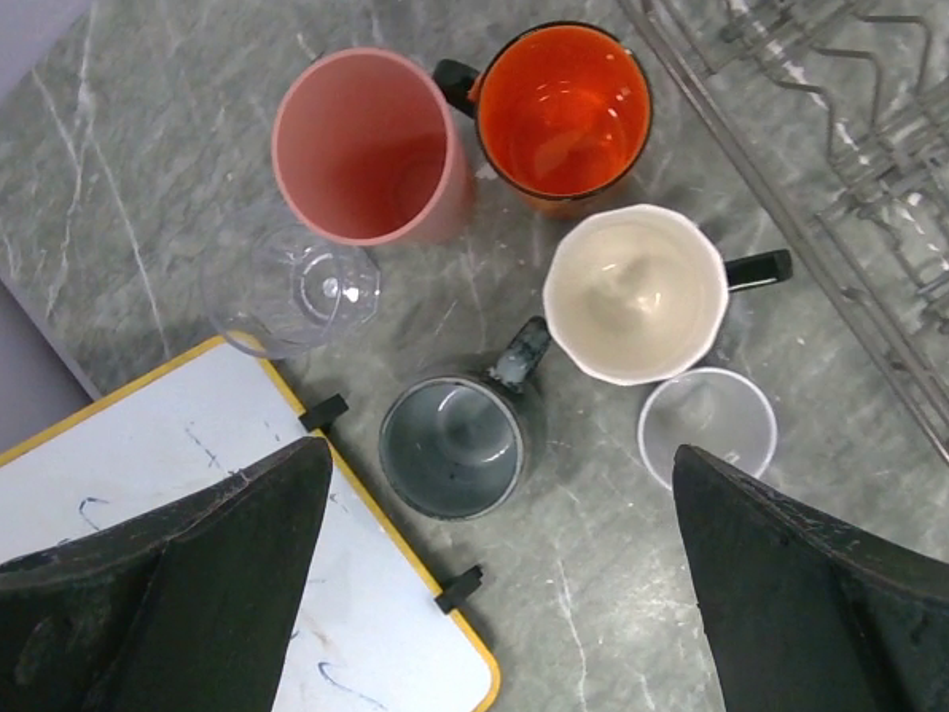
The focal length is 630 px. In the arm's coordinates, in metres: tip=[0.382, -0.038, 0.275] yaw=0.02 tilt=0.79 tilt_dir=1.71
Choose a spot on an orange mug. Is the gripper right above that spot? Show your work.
Orange mug: at (561, 109)
Going straight down, the gripper lands at: (565, 371)
Gap right in the picture: about -0.002 m
Gap up in the picture: about 0.163 m
Picture right, in the arm's axes = (cos(yaw), sin(yaw)) = (cos(0.02), sin(0.02)) = (1.000, 0.020)
Picture up, in the arm's axes = (-sin(yaw), cos(yaw)) = (-0.020, 1.000)
Move = gap right * picture right + gap up * picture up = -0.002 * (1.000, 0.020) + 0.163 * (-0.020, 1.000) = (-0.005, 0.163) m
Target = tip + move = (0.382, -0.038) + (-0.005, 0.163) = (0.377, 0.125) m
Distance to move = sqrt((-0.005)^2 + 0.163^2) = 0.163 m
Lined up (within 0.02 m)? 0.163 >= 0.02, so no
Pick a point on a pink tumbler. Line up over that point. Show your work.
Pink tumbler: at (365, 145)
Going straight down, the gripper lands at: (565, 371)
Gap right in the picture: about -0.106 m
Gap up in the picture: about 0.130 m
Picture right, in the arm's axes = (cos(yaw), sin(yaw)) = (cos(0.02), sin(0.02)) = (1.000, 0.020)
Picture up, in the arm's axes = (-sin(yaw), cos(yaw)) = (-0.020, 1.000)
Move = gap right * picture right + gap up * picture up = -0.106 * (1.000, 0.020) + 0.130 * (-0.020, 1.000) = (-0.109, 0.128) m
Target = tip + move = (0.382, -0.038) + (-0.109, 0.128) = (0.273, 0.090) m
Distance to move = sqrt((-0.109)^2 + 0.128^2) = 0.168 m
Lined up before moving (within 0.02 m)? 0.168 >= 0.02, so no
